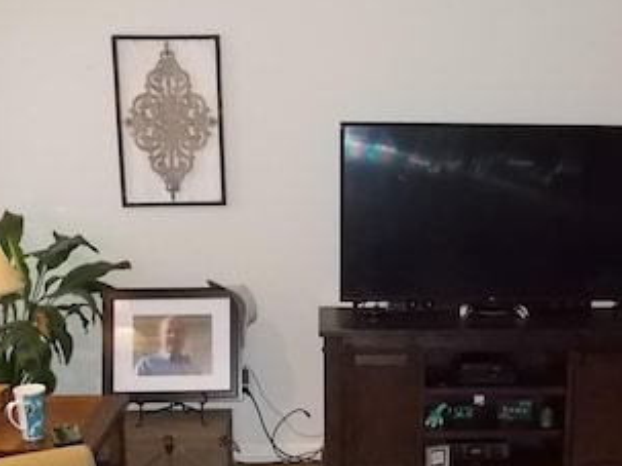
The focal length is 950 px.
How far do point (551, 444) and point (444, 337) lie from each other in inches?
29.0

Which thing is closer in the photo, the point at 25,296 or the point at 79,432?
the point at 79,432

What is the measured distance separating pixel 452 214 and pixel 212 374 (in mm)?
1152

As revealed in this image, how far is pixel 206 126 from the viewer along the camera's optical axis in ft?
12.9

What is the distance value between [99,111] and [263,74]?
2.21 ft

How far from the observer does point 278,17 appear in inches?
154

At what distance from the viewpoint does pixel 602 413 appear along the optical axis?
363cm

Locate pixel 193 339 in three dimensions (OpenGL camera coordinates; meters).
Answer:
(-0.46, -0.43, -3.83)

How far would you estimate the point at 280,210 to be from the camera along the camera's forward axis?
4.00 m

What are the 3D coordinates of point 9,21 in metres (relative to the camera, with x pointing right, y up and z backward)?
(-1.17, 0.82, -3.93)

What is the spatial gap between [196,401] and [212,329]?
0.98ft

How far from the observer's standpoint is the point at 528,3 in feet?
12.8

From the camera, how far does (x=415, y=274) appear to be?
3.81 m

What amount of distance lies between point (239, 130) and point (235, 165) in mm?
142

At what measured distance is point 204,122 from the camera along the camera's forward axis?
12.9 feet

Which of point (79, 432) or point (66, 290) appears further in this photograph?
point (66, 290)

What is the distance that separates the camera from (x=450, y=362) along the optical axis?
3.81 m

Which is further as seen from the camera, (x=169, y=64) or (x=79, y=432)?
(x=169, y=64)

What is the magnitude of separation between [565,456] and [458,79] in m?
1.60

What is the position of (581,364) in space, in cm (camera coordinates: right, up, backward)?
(106, -51, -360)

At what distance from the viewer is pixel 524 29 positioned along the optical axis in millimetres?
3914
